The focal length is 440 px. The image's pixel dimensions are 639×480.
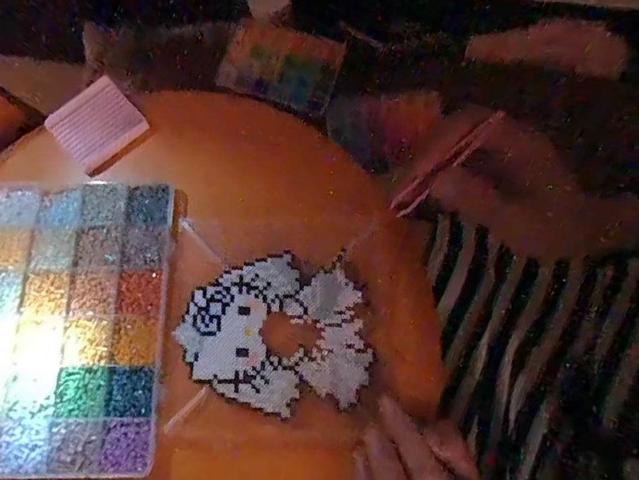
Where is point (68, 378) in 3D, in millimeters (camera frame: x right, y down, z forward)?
(-160, 88, 274)

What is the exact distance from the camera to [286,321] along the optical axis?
28.6 cm

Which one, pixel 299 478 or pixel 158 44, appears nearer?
pixel 299 478

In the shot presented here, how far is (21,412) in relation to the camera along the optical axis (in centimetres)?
26.8

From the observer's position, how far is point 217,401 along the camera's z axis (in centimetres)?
27.3

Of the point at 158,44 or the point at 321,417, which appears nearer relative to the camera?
the point at 321,417

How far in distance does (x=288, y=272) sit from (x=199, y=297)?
0.202ft

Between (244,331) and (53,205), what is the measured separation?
165 mm

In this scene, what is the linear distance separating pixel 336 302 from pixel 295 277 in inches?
1.25

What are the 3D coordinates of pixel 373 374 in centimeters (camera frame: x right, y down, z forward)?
(3.3, 8.4, 27.8)

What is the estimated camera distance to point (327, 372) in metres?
0.277

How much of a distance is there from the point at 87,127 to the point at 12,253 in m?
0.104

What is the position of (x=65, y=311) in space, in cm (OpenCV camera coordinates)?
(-16.8, 4.7, 28.4)

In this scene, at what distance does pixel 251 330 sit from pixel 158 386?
0.067 meters

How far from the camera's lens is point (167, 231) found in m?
0.300

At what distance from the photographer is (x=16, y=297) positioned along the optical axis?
28.5 cm

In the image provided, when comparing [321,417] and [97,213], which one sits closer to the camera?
[321,417]

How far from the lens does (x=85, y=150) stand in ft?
1.045

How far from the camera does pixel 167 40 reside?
0.298 metres

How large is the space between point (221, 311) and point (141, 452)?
95mm

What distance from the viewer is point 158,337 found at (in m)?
0.282
